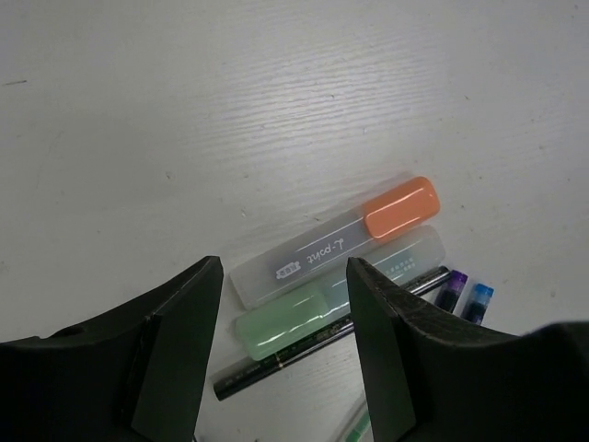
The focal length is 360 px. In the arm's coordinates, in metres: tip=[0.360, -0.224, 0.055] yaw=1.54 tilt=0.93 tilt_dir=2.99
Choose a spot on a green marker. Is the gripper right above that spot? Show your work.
Green marker: pixel (322, 304)
Where the gripper would land: (273, 259)
Gap right in the image ≈ 0.024 m
Gap up in the image ≈ -0.022 m
Image right, in the arm's axes = (cos(yaw), sin(yaw)) = (cos(1.54), sin(1.54)) = (0.031, 1.000)
Image up, in the arm's axes = (-sin(yaw), cos(yaw)) = (-1.000, 0.031)
Move = gap right · image right + gap up · image up = 0.024 · (0.031, 1.000) + (-0.022) · (-1.000, 0.031) = (0.023, 0.023) m
Goal = tip + move = (0.360, -0.224) + (0.023, 0.023) = (0.383, -0.201) m
Length of the move = √(0.023² + 0.023²) = 0.033 m
Lined up (within 0.02 m)? 0.033 ≥ 0.02, so no
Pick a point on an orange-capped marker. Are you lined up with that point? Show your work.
Orange-capped marker: pixel (336, 241)
Where the gripper would land: (273, 259)
Gap right in the image ≈ 0.033 m
Gap up in the image ≈ 0.010 m
Image right, in the arm's axes = (cos(yaw), sin(yaw)) = (cos(1.54), sin(1.54)) = (0.031, 1.000)
Image up, in the arm's axes = (-sin(yaw), cos(yaw)) = (-1.000, 0.031)
Move = gap right · image right + gap up · image up = 0.033 · (0.031, 1.000) + 0.010 · (-1.000, 0.031) = (-0.009, 0.033) m
Goal = tip + move = (0.360, -0.224) + (-0.009, 0.033) = (0.351, -0.191) m
Length of the move = √((-0.009)² + 0.033²) = 0.034 m
Lined up (within 0.02 m)? 0.034 ≥ 0.02, so no
